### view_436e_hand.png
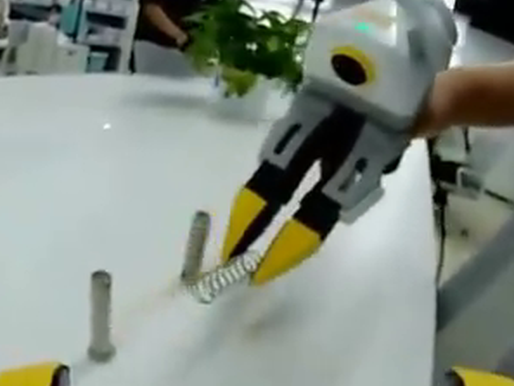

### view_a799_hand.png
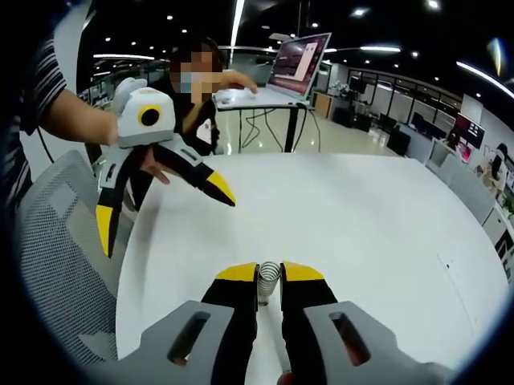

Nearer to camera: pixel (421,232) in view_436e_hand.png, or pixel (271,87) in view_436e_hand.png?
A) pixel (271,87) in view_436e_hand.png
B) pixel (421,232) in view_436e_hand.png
B
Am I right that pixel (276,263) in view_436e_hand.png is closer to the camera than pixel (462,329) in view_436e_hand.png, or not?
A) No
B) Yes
B
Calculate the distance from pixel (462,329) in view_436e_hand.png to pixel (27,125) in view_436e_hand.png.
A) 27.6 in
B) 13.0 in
A
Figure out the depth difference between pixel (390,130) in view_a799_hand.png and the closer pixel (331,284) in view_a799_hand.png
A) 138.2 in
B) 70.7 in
A
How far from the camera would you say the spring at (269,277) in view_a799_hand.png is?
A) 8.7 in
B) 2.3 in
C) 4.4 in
C
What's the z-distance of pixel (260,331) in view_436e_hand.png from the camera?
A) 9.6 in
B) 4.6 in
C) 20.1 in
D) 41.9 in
A
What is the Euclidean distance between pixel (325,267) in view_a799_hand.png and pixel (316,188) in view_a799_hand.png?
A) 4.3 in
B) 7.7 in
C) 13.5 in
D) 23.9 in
B
